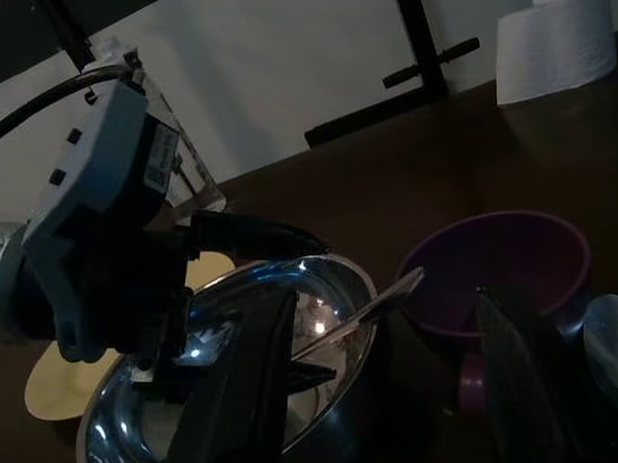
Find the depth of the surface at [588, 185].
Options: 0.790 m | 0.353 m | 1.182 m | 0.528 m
0.353 m

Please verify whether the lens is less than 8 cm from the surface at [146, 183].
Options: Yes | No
No

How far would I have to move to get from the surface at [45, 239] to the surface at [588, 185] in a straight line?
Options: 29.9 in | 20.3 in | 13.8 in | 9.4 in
13.8 in

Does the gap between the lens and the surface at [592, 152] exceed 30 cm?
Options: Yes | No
Yes

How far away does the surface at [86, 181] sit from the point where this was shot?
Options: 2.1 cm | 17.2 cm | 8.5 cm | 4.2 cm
17.2 cm

